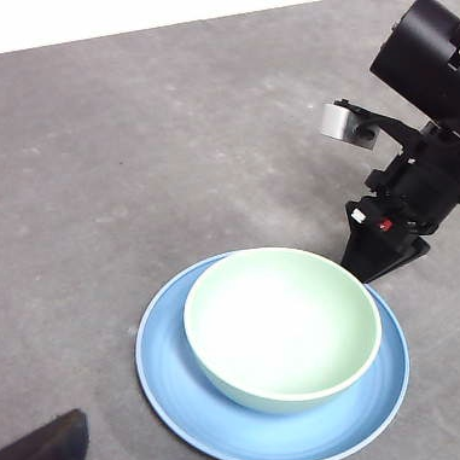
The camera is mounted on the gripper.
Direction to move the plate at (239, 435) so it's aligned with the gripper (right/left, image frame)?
right
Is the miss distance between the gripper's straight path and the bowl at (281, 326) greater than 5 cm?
yes
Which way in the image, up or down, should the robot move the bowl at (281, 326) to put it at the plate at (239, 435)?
down
